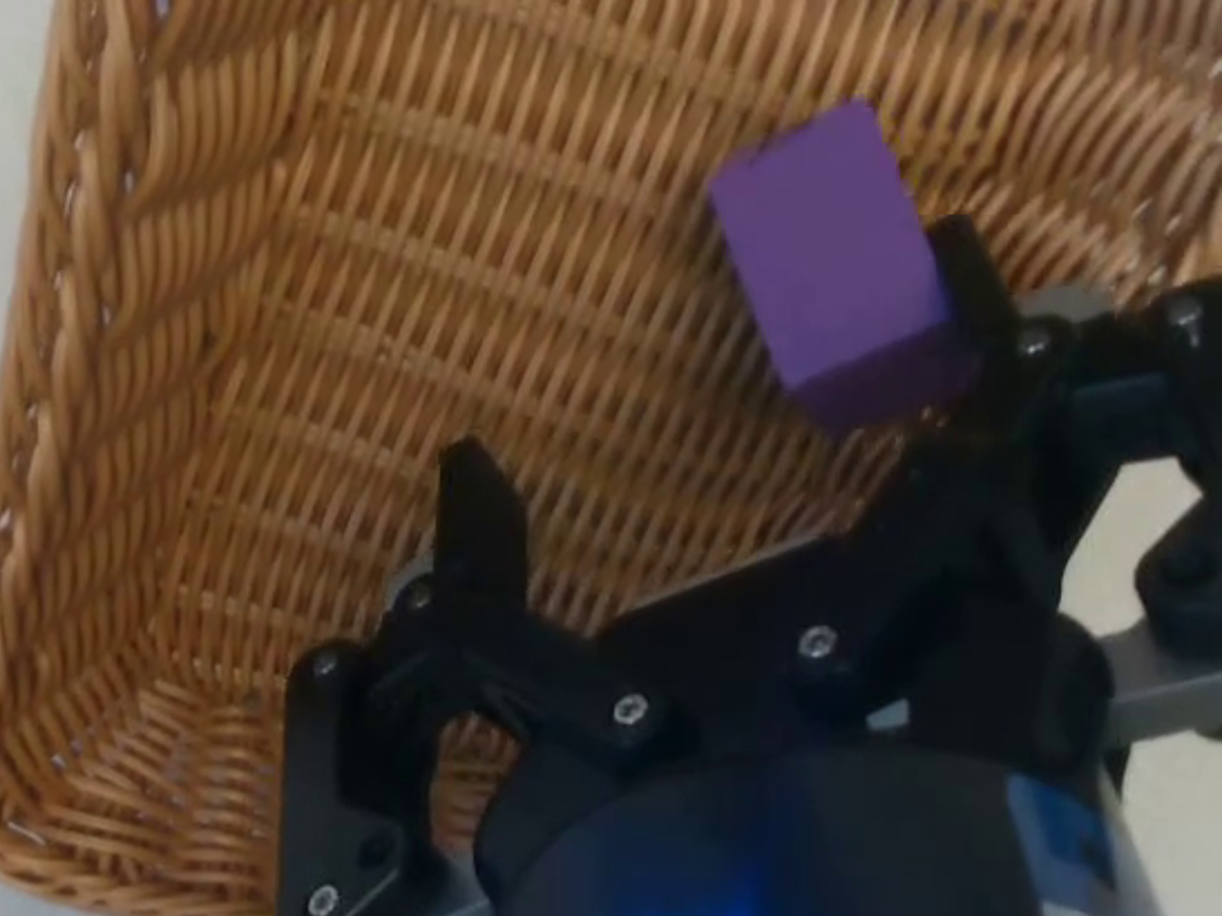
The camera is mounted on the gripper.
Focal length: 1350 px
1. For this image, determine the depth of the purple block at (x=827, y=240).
9.4in
